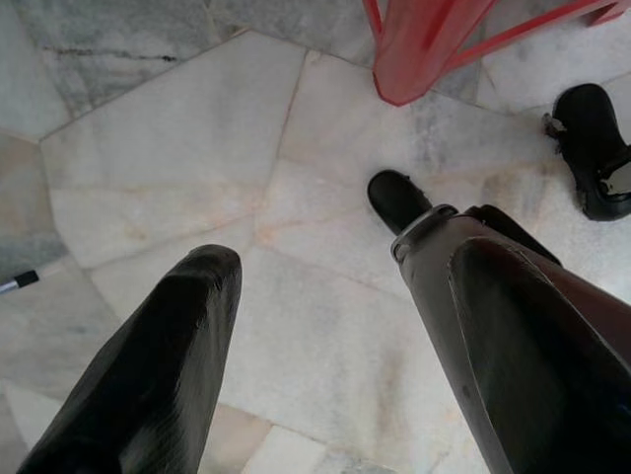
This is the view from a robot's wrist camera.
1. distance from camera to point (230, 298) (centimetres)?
It's about 9.1 cm away.
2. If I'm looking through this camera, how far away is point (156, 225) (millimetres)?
It's 656 mm away.
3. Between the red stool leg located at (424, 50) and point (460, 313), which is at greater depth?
The red stool leg located at (424, 50).
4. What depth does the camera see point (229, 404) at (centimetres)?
71.8 cm from the camera.
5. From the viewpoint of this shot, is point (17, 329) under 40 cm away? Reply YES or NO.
NO
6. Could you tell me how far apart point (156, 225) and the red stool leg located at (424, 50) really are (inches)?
roughly 19.5 in
